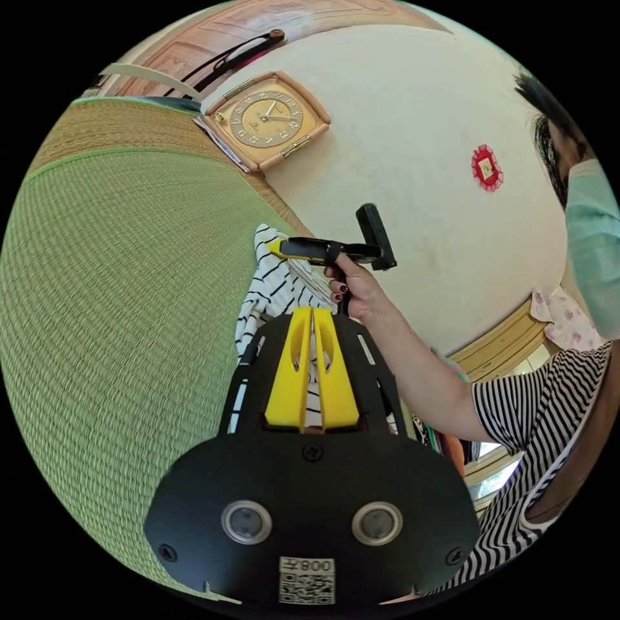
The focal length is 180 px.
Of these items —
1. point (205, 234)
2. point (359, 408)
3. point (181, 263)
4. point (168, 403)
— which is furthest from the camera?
point (205, 234)

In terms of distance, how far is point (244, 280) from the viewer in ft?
0.74

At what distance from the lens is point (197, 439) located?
9.0 centimetres

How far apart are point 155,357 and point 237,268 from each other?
16.0cm

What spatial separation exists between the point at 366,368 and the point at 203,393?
0.12 meters

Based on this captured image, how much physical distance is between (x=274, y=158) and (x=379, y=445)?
0.72 metres

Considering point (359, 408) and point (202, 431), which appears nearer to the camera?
point (359, 408)

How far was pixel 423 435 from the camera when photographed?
0.61 m

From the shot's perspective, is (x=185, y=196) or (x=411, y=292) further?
(x=411, y=292)

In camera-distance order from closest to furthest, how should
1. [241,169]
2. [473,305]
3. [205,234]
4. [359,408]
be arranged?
[359,408], [205,234], [241,169], [473,305]

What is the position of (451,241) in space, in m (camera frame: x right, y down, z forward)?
(0.744, -0.391, 0.750)

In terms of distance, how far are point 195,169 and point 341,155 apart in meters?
0.57

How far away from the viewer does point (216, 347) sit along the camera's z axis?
0.15 meters

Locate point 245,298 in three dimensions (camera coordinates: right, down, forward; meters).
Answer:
(-0.081, -0.021, 0.213)

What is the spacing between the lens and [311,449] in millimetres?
49

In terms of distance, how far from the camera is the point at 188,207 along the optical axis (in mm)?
185

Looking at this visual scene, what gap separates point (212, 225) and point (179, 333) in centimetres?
17.6

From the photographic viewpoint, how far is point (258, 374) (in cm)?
7.7

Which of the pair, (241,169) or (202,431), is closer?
(202,431)

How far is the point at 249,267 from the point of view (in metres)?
0.25

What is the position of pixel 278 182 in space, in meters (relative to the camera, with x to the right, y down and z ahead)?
(-0.133, -0.530, 0.604)

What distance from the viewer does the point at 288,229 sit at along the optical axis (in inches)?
19.25

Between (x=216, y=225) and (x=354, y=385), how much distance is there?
27.3cm
